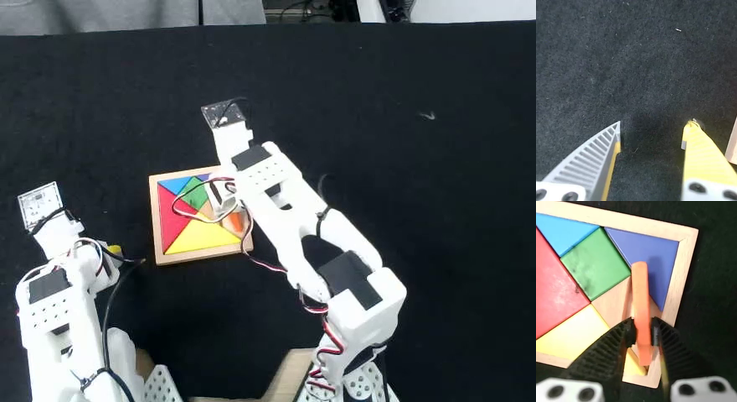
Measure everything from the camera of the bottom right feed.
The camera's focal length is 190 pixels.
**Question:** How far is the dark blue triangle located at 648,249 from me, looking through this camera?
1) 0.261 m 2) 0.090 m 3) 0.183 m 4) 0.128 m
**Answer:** 4) 0.128 m

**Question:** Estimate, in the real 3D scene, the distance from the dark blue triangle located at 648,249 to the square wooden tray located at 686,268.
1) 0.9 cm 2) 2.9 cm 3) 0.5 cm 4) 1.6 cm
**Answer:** 2) 2.9 cm

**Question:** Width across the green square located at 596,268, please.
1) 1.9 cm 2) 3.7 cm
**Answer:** 2) 3.7 cm

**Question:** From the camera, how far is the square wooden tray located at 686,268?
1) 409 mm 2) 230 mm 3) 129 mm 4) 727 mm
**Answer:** 3) 129 mm

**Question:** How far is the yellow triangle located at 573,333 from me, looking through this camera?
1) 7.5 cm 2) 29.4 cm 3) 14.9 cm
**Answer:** 3) 14.9 cm

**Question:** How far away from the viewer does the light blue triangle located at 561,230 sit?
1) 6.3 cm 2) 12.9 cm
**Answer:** 2) 12.9 cm

